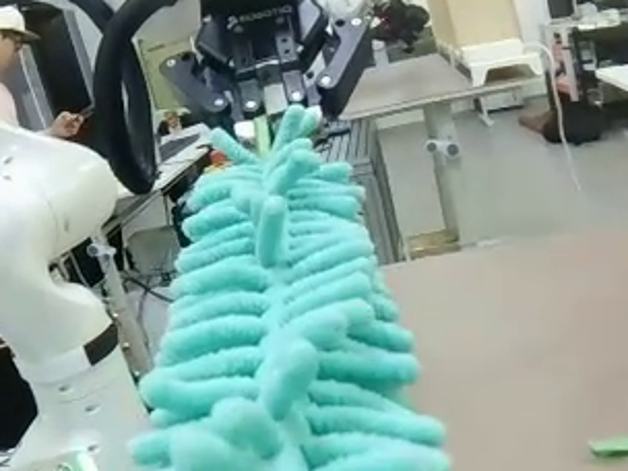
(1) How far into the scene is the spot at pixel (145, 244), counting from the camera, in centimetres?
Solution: 253.0
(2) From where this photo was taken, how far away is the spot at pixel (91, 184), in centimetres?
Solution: 75.7
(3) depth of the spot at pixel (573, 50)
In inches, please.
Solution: 178.0
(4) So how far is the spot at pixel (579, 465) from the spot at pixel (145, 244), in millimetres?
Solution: 2192
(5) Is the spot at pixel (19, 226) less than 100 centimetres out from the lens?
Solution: yes
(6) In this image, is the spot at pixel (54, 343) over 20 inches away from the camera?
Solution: yes
